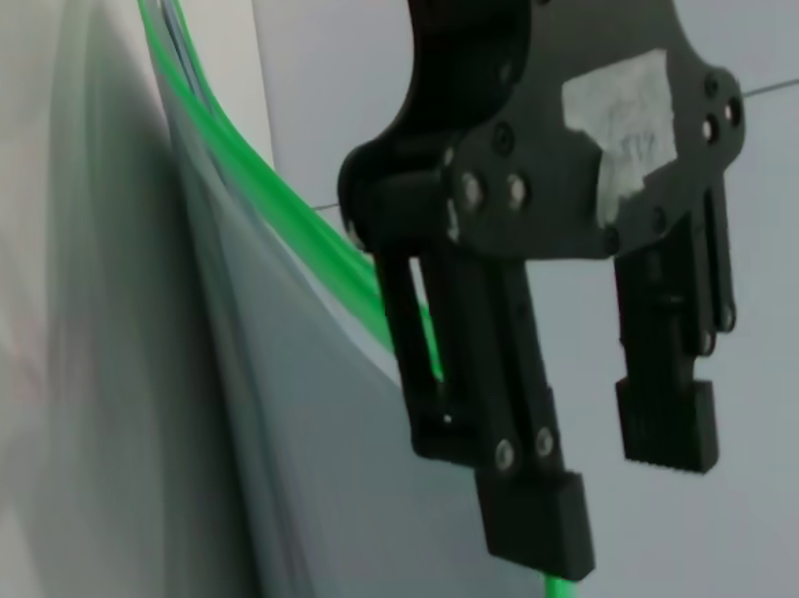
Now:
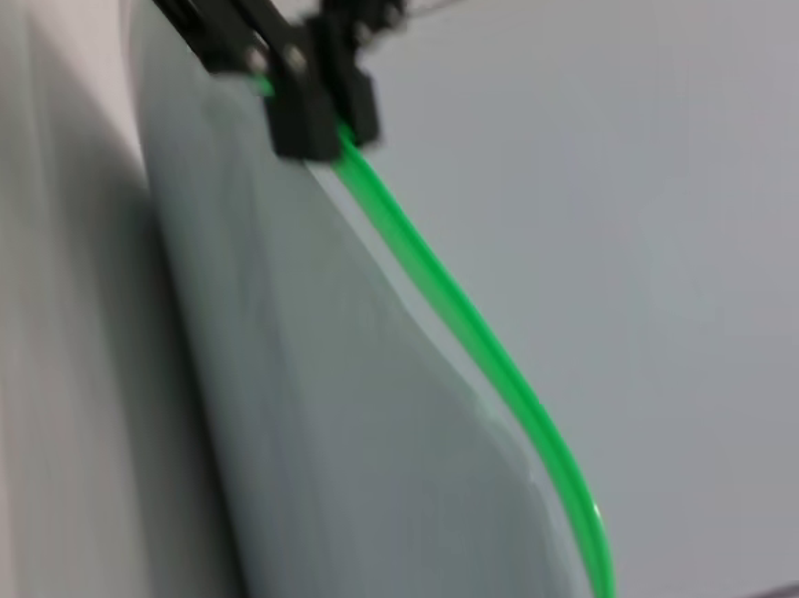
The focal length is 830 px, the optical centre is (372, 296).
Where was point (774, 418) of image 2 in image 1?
out of view
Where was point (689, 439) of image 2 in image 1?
out of view
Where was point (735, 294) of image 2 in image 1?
out of view
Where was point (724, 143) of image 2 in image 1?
out of view
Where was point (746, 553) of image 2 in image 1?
out of view
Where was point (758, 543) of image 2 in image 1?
out of view
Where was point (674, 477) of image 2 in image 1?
out of view
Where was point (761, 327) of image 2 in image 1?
out of view
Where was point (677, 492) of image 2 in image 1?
out of view
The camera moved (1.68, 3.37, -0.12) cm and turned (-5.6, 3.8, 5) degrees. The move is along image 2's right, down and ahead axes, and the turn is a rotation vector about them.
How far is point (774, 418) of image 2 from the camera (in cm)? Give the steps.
Match in image 1: out of view, so can't triangulate
Depth by eye ≈ 40.1 cm
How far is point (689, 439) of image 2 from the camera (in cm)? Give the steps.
Match in image 1: out of view, so can't triangulate
Depth by eye ≈ 39.9 cm
